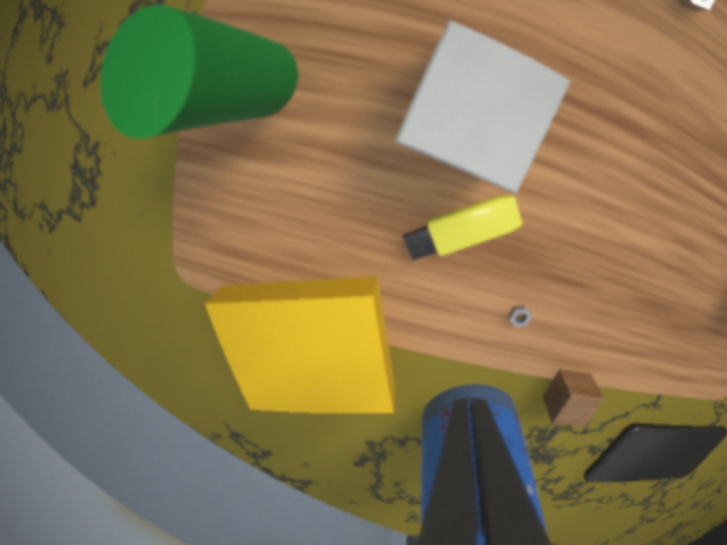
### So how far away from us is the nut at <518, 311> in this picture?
Around 0.163 meters.

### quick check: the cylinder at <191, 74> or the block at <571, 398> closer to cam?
The cylinder.

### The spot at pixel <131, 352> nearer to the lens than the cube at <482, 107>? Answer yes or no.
No.

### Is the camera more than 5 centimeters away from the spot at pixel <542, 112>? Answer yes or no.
Yes.

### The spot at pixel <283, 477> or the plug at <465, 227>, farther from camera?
The spot at pixel <283, 477>.

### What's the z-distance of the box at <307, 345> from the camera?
Around 0.171 meters.

